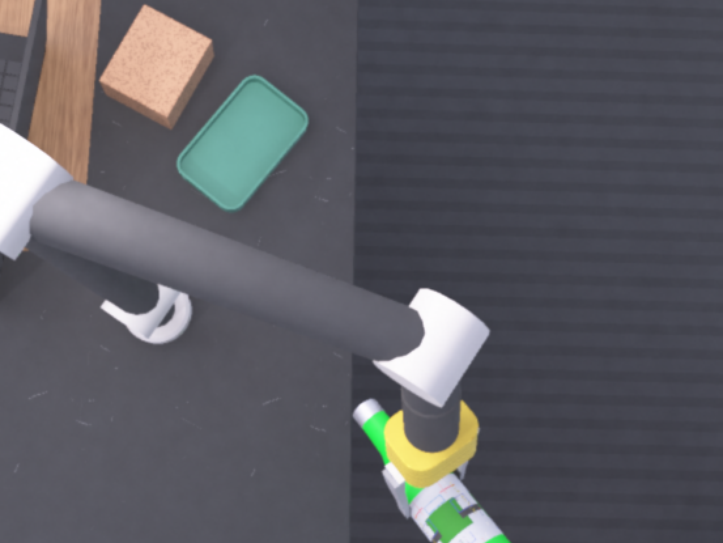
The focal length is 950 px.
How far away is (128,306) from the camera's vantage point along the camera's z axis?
0.889 metres

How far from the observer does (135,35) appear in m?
1.101

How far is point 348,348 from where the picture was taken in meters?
0.670

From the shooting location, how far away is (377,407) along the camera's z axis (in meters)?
1.008

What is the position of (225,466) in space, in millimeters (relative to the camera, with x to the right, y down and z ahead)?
(-159, 228, 1098)

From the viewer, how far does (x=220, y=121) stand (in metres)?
1.150

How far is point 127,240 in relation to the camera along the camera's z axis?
1.956ft

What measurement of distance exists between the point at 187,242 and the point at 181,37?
1.856ft

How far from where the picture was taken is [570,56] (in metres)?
2.006

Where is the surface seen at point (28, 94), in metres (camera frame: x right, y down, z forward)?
(-0.355, -0.188, 0.990)

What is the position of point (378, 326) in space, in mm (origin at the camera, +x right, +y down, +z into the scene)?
(12, 38, 662)

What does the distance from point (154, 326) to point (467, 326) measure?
398 millimetres

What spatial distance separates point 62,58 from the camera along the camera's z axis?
1.143 metres

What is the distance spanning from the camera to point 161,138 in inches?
45.00
